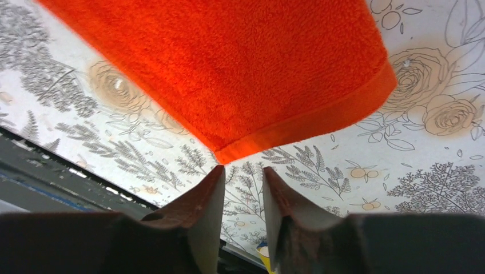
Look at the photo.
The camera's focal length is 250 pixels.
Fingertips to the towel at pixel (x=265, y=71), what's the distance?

It measures 0.058m.

